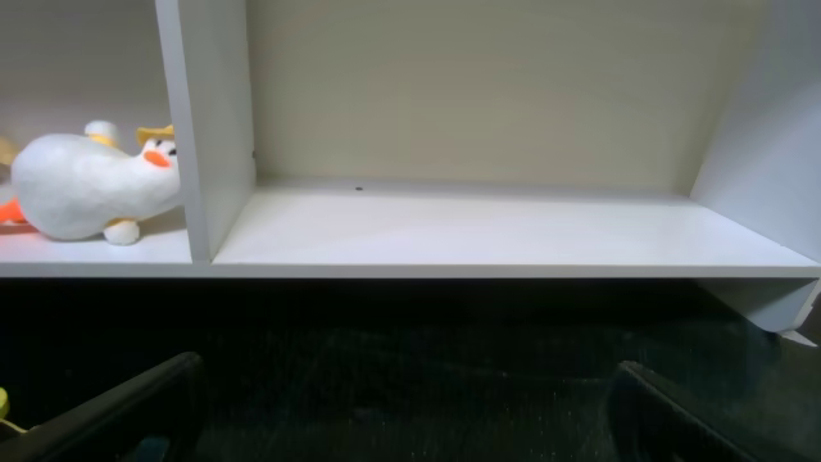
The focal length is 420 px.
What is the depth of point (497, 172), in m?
0.495
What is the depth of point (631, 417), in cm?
8.8
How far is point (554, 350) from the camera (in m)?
0.381
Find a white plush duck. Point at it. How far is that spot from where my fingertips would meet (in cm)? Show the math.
Where the fingertips would meet: pixel (409, 364), depth ≈ 9.9 cm
White plush duck: pixel (90, 188), depth ≈ 29.1 cm
Ahead = object depth - fingertip depth = 29.1 - 9.9 = 19.2 cm
Right of the fingertips ≈ -22.2 cm
Down from the fingertips ≈ -6.3 cm
Straight-line distance = √(ahead² + right² + down²) = √(19.2² + (-22.2)² + (-6.3)²) = 30.0 cm
